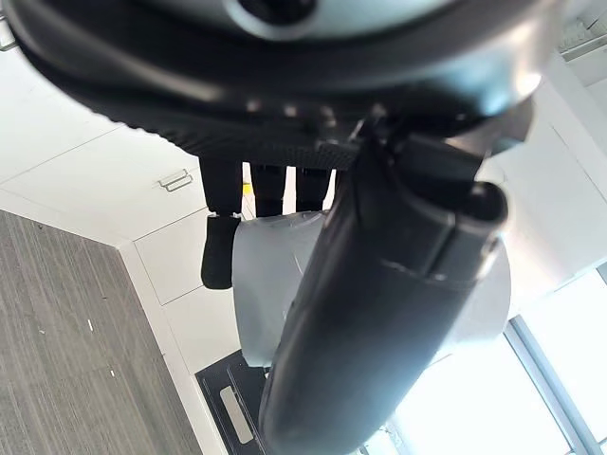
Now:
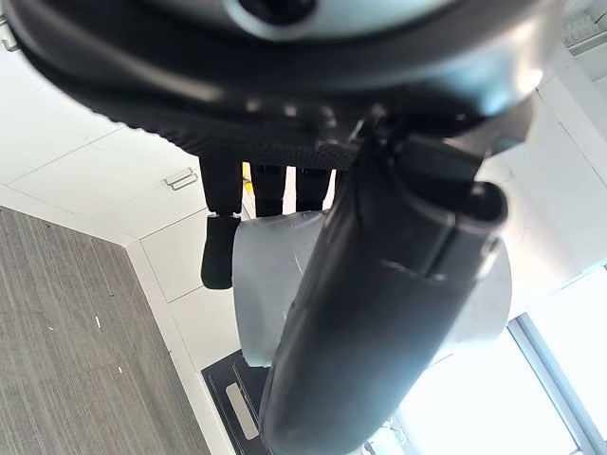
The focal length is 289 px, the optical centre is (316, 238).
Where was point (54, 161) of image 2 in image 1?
[46, 162]
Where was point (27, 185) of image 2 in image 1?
[18, 186]
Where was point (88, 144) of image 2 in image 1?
[82, 145]
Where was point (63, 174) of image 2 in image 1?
[55, 175]
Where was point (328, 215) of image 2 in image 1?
on the gripper
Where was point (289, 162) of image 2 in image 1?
on the gripper
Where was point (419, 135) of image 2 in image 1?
on the gripper
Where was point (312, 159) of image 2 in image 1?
on the gripper
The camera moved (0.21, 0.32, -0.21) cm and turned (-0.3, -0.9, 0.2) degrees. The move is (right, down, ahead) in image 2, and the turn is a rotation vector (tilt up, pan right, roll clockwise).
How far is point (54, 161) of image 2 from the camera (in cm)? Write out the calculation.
Match in image 1: (46, 162)
Lens distortion: small
With the camera's turn undone = (46, 162) rotated by (0.3, 0.9, -0.2) degrees = (54, 162)
Disparity in y = 162 - 161 = 1 px, too small to triangulate
Depth ≈ 100.5 cm
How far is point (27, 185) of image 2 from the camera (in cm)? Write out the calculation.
Match in image 1: (18, 186)
Lens distortion: small
With the camera's turn undone = (18, 186) rotated by (0.3, 0.9, -0.2) degrees = (27, 186)
Disparity in y = 186 - 185 = 1 px, too small to triangulate
Depth ≈ 103.6 cm
